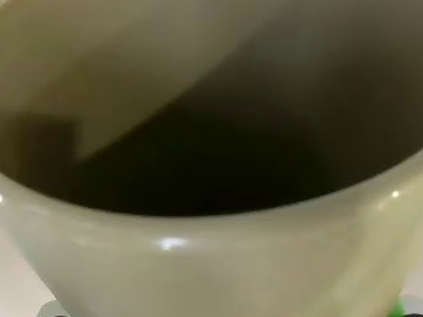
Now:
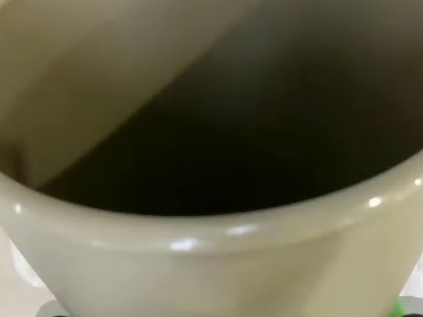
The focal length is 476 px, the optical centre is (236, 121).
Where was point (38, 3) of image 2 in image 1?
moved
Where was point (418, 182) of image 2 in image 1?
on the gripper
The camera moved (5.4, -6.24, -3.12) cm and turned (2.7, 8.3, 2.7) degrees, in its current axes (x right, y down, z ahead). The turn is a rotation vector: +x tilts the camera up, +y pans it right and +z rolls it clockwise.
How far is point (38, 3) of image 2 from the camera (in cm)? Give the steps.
Match in image 1: it moved, so can't triangulate
Estimated depth: about 9.3 cm
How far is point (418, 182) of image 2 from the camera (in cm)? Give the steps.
Match in image 1: it moves with the camera, so can't triangulate
Estimated depth: about 5.1 cm
